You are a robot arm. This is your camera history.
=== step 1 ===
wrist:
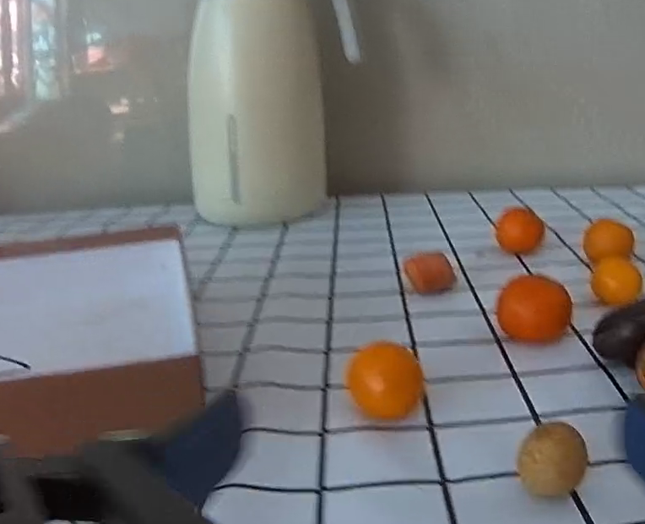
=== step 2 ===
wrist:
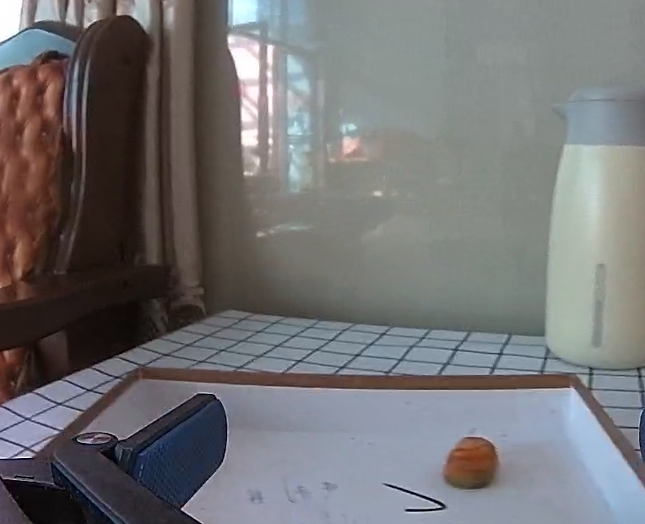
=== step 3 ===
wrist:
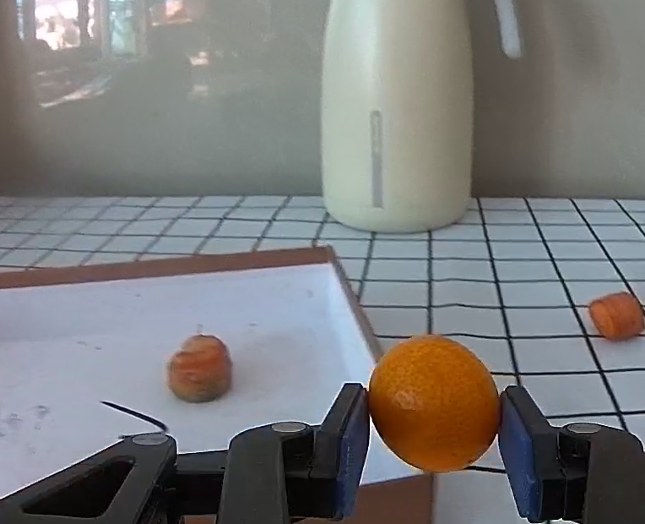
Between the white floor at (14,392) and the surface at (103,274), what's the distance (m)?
0.092 m

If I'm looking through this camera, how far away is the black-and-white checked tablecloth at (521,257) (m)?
0.478 m

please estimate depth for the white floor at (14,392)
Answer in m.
0.326 m

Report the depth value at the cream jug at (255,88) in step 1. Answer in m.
0.560 m

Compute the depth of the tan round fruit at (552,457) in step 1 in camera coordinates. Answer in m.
0.207 m

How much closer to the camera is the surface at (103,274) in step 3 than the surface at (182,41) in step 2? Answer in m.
0.467 m

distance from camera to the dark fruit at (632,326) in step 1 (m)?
0.286 m

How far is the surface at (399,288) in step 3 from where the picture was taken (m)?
0.439 m

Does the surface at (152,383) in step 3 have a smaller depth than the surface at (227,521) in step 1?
no

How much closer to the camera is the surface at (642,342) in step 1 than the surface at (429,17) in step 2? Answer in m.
0.454 m

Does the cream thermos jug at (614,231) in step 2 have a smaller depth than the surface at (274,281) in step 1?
no

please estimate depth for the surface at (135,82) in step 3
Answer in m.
0.680 m

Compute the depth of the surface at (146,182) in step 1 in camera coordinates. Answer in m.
0.740 m

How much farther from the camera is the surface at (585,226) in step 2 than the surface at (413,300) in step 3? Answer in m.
0.140 m

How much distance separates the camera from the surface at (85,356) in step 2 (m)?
0.740 m

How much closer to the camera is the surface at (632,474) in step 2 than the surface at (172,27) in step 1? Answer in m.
0.390 m

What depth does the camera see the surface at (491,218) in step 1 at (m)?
0.581 m

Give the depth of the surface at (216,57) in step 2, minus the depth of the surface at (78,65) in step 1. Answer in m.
0.172 m

